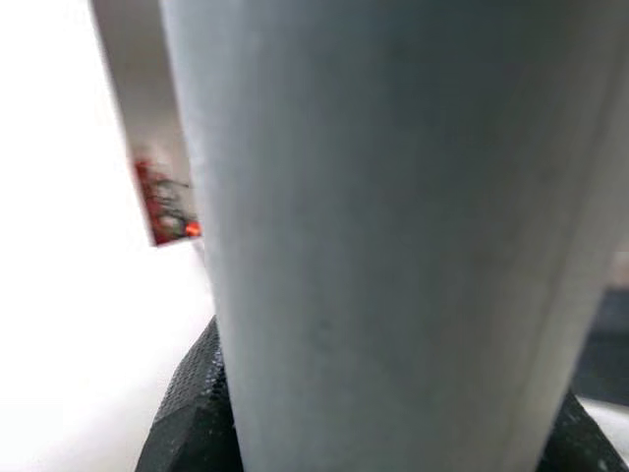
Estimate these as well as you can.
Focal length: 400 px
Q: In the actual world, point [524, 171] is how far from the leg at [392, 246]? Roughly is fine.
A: 16 mm
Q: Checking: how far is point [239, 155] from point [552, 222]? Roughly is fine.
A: 38 mm
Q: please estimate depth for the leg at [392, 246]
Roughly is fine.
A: 46 mm
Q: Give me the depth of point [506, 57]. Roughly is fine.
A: 40 mm
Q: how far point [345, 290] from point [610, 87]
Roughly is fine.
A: 37 mm
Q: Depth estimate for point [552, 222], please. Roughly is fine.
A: 47 mm
